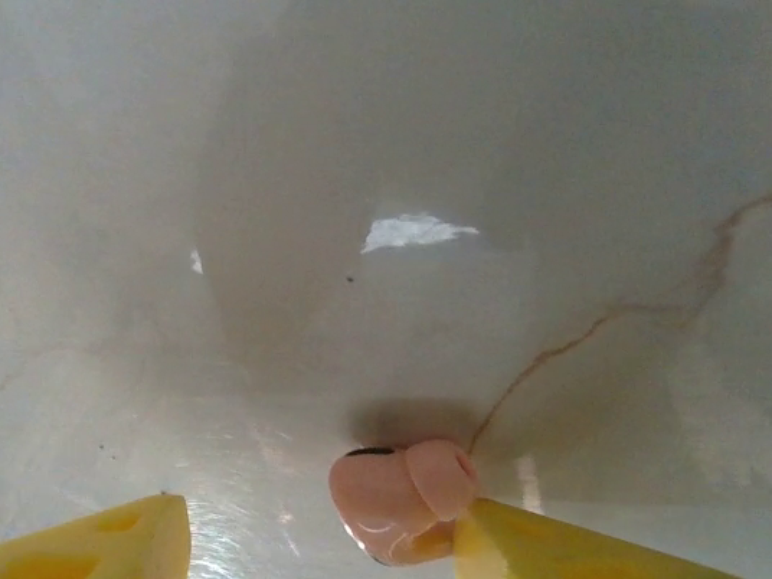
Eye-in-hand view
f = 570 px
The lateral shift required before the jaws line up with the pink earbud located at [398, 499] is 0.4 in right.
